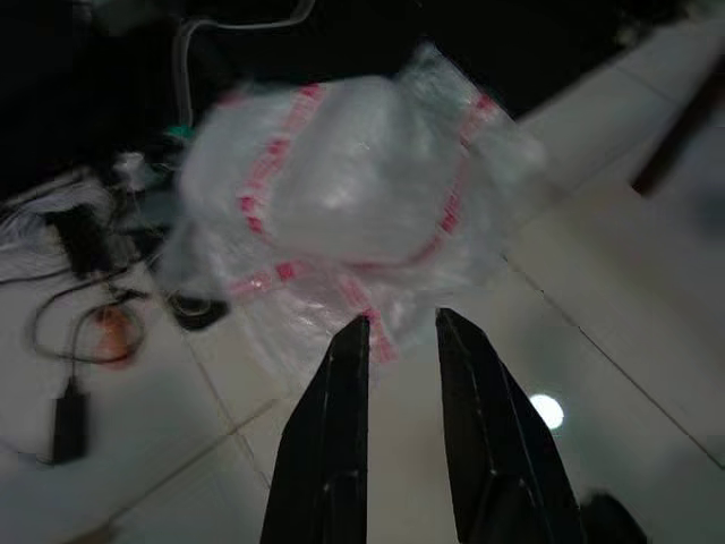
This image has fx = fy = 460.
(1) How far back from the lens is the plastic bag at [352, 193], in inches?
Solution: Roughly 23.5 in from the viewpoint.
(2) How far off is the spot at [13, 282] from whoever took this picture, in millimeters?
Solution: 896 mm.
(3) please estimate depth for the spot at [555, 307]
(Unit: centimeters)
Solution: It's roughly 82.4 cm from the lens.
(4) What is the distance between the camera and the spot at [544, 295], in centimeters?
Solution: Close to 83.0 cm.
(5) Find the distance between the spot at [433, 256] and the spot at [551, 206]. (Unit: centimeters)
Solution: Roughly 30.7 cm.
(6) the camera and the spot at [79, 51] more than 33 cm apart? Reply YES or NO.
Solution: YES
